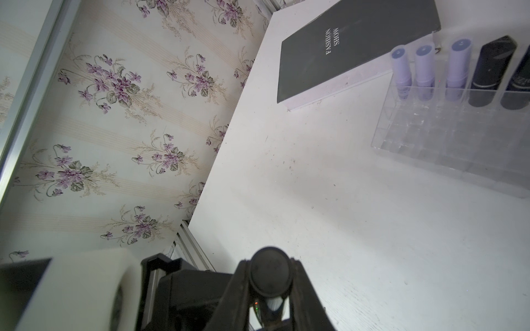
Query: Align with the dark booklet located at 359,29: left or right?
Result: For the dark booklet located at 359,29, it's right.
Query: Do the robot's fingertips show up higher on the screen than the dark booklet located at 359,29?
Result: No.
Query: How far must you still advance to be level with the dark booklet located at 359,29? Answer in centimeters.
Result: 32.3 centimeters forward.
